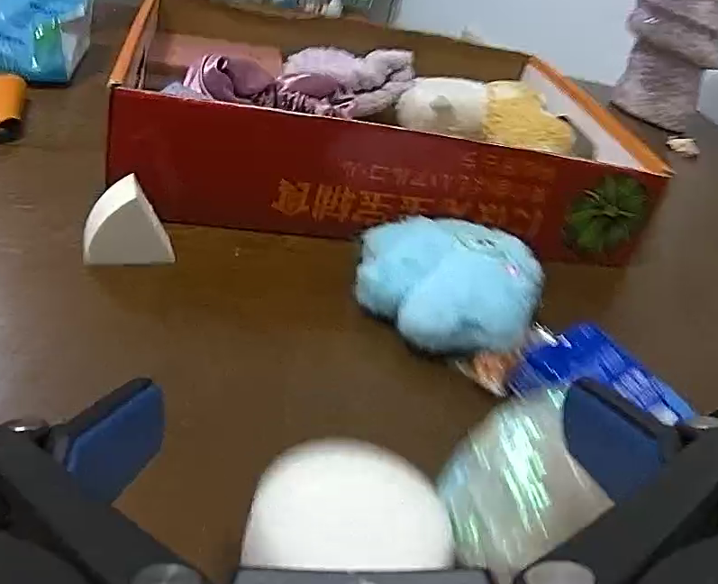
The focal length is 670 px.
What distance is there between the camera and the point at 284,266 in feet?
1.089

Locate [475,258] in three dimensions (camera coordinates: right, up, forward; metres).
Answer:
(0.053, 0.015, 0.307)

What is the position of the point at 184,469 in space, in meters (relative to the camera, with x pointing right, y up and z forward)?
(-0.060, -0.062, 0.223)

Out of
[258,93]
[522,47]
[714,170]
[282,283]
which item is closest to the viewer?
[282,283]

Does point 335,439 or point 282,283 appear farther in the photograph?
point 282,283

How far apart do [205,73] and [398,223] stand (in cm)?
16.0

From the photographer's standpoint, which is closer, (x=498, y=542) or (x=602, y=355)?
(x=498, y=542)

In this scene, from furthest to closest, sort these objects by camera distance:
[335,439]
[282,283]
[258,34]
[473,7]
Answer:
[473,7]
[258,34]
[282,283]
[335,439]

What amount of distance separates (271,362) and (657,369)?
0.205 meters

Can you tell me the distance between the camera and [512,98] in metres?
0.475

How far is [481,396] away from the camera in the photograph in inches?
11.41

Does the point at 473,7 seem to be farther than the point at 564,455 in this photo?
Yes

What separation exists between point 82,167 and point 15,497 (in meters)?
0.319

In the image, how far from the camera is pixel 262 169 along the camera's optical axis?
0.326 meters

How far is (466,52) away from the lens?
0.537 m

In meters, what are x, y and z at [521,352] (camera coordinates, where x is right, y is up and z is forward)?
(0.071, -0.027, 0.290)

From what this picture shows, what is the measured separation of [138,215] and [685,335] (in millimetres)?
311

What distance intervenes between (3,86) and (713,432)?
0.432 m

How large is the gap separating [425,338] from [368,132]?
10.6 centimetres

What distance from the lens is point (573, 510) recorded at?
0.191m

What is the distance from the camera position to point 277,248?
1.129 feet

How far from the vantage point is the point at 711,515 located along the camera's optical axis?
0.079 metres

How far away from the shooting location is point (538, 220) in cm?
38.0
